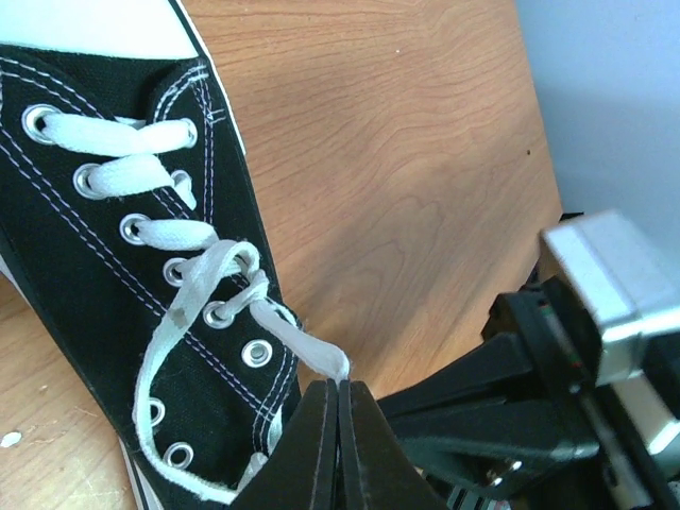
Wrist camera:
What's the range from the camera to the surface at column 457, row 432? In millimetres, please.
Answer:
152 mm
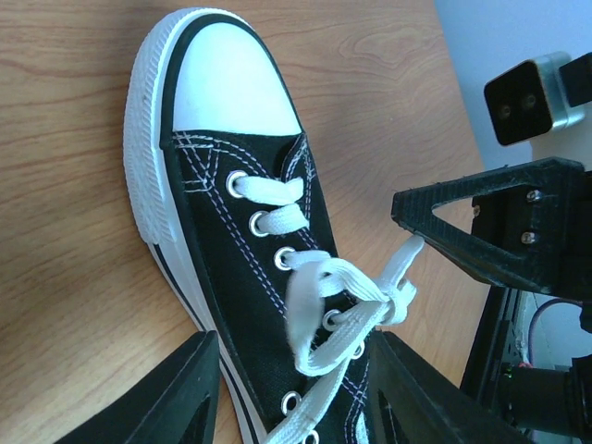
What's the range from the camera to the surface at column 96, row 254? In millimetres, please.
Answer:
124 mm
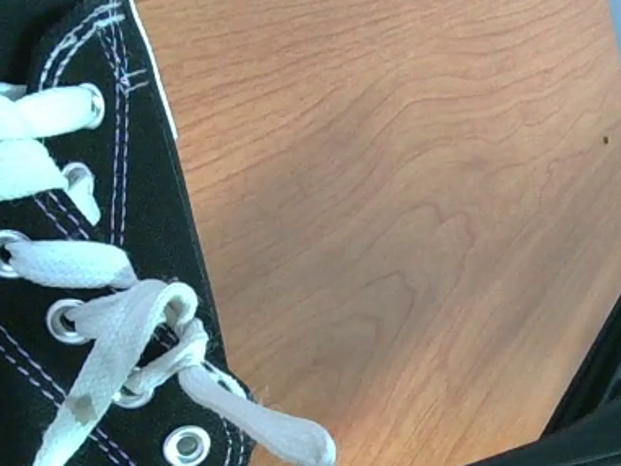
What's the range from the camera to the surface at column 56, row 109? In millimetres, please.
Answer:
128 mm
